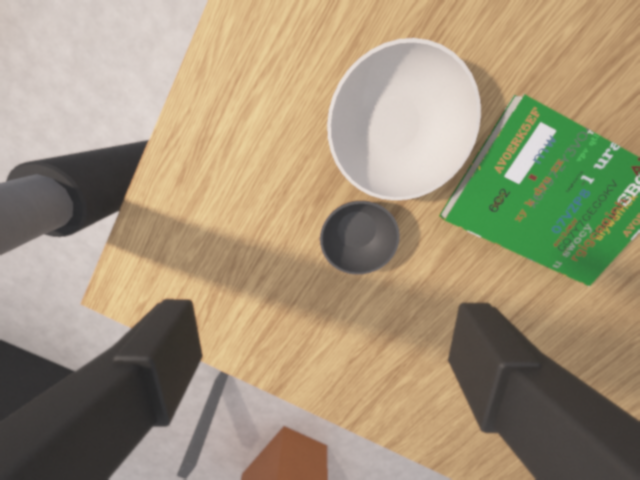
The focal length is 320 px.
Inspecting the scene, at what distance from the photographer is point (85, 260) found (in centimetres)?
146.5

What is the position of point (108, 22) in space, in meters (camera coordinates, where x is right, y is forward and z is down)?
(-0.737, 1.107, -0.757)

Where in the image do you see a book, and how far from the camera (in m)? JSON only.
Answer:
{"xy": [550, 192], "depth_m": 0.353}

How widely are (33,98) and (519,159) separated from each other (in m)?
1.623

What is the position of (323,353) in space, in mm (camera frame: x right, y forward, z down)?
(5, 467, 167)

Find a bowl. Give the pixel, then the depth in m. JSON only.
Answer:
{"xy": [404, 119], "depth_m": 0.339}

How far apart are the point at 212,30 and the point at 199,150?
0.119 metres

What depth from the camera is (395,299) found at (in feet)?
1.411

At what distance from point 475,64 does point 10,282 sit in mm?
2057

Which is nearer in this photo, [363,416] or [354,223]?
[354,223]

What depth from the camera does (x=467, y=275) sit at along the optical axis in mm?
415

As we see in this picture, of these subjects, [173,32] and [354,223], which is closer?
[354,223]

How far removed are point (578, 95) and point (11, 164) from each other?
5.967 ft

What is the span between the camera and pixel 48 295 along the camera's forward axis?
5.055 ft

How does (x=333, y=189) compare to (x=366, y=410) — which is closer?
(x=333, y=189)

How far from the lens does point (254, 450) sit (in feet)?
6.413

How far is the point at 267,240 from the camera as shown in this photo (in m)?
0.399

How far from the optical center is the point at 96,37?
3.691 feet

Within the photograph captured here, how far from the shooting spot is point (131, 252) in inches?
16.05
